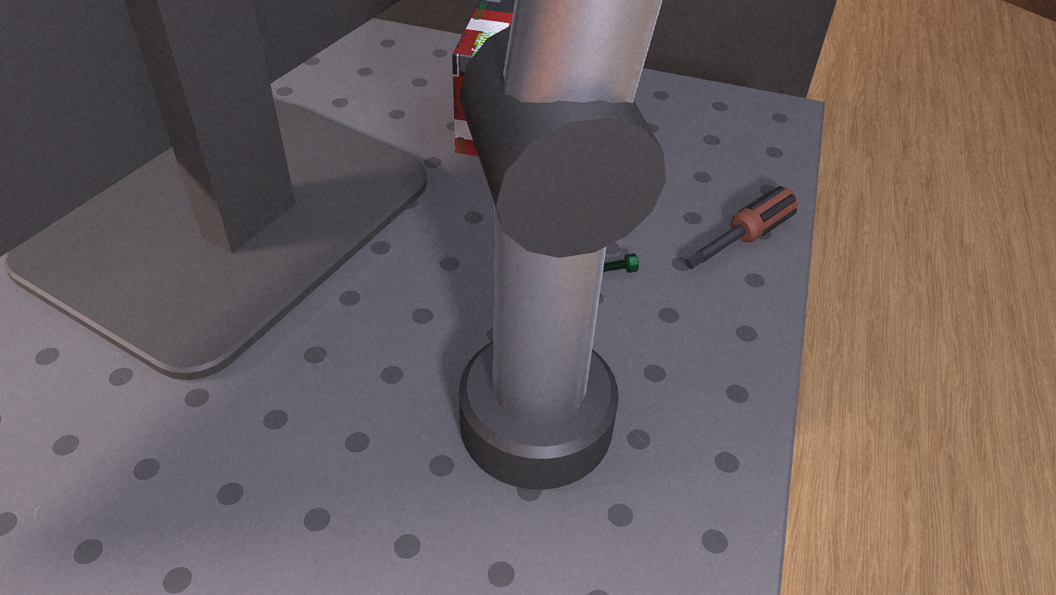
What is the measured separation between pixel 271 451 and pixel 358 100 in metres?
0.311

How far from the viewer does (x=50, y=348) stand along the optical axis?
0.466m

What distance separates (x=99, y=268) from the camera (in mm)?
496

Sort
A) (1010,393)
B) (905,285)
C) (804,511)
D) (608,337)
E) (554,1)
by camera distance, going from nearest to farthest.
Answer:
(554,1) → (608,337) → (804,511) → (1010,393) → (905,285)

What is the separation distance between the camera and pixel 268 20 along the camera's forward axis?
0.493m

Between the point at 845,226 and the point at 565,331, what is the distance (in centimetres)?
179.3

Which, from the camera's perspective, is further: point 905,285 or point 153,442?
point 905,285

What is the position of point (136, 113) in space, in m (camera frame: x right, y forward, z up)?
(-0.202, 0.441, 0.095)

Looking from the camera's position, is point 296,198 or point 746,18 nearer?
point 296,198

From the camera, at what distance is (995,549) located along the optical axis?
1.430 meters

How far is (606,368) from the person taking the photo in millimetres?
426

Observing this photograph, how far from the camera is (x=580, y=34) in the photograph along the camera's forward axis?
0.847 ft

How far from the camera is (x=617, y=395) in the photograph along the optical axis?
1.373 feet

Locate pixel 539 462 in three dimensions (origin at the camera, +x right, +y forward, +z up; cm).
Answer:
(0.5, 39.5, -7.6)

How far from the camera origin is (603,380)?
1.378 feet

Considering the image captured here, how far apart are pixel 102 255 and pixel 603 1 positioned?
14.87 inches

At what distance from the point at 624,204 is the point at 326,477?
215mm
